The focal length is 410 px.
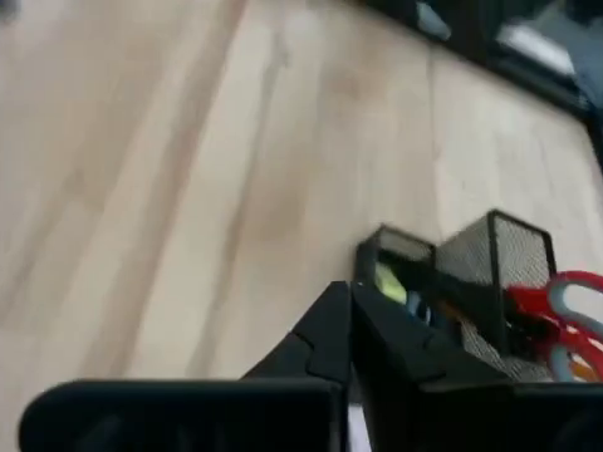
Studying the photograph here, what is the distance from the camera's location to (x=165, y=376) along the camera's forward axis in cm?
23.7

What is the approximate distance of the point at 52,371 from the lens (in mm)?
214

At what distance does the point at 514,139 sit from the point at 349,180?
0.292 metres

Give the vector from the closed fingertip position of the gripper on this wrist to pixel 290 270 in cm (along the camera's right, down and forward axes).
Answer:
(-2.0, 1.4, 19.3)

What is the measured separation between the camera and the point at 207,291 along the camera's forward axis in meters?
0.267

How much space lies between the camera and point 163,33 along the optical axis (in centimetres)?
33.2

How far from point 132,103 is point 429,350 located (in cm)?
29.2

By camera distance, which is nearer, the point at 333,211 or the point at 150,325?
the point at 150,325

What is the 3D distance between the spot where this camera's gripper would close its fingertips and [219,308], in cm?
17.5

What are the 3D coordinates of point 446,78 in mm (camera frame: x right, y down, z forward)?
(182, -185, 505)

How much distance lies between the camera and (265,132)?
0.340 meters

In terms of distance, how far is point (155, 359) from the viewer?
23.8 centimetres

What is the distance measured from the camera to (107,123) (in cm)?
28.0

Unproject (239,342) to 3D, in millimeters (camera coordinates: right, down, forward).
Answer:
(-40, 75, 264)

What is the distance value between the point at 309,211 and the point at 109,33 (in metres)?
0.204

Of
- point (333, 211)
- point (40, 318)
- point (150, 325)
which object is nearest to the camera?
point (40, 318)

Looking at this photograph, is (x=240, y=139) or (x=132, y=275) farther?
(x=240, y=139)

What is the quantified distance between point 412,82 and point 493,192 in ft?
0.514

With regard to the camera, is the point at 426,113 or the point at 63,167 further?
the point at 426,113

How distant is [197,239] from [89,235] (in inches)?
2.58

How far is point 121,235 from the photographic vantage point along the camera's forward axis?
0.840 feet

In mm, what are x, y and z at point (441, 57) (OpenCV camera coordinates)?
(181, -218, 519)

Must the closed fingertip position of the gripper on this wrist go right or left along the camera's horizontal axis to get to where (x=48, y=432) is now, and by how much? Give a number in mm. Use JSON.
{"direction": "left", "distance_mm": 35}

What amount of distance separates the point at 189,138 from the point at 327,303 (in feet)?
0.815

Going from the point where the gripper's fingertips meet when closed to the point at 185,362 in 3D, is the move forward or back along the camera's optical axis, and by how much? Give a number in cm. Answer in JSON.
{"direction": "forward", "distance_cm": 13.6}

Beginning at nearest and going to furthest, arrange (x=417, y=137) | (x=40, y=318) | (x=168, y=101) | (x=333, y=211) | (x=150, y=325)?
(x=40, y=318) < (x=150, y=325) < (x=168, y=101) < (x=333, y=211) < (x=417, y=137)

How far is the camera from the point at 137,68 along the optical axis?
1.010ft
